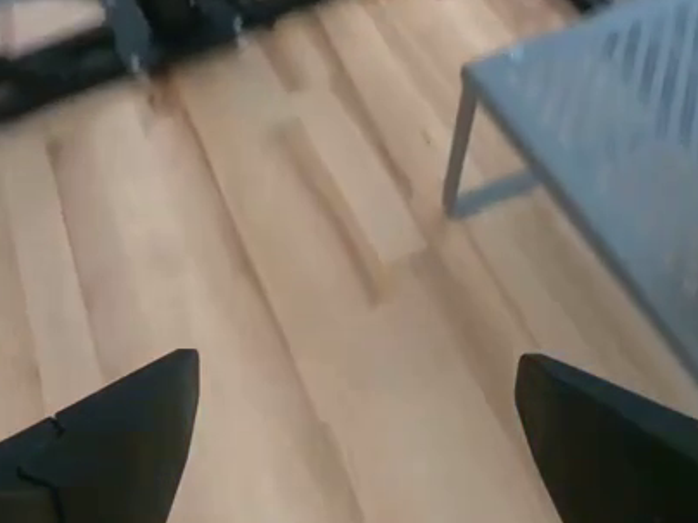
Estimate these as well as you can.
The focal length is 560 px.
Roughly how far is the spot at (139, 37) from the spot at (436, 157) in the actual scene?
Options: 32.0 cm | 67.9 cm
32.0 cm
How much extra depth does the spot at (102, 164) have over the spot at (660, 487)?
Options: 43.7 cm | 71.0 cm
43.7 cm
Is the spot at (420, 503) at less than 16 cm from the camera?
Options: Yes | No
No
In this picture, how far from the camera is the spot at (583, 403)?
Options: 9.0 cm | 16.7 cm
9.0 cm
Along the viewing direction, how far away is the spot at (139, 37)?
Options: 152.1 cm | 91.4 cm | 55.0 cm
55.0 cm
Of the spot at (436, 157) and the spot at (351, 342), which one is farther from the camera?
Options: the spot at (436, 157) | the spot at (351, 342)
the spot at (436, 157)
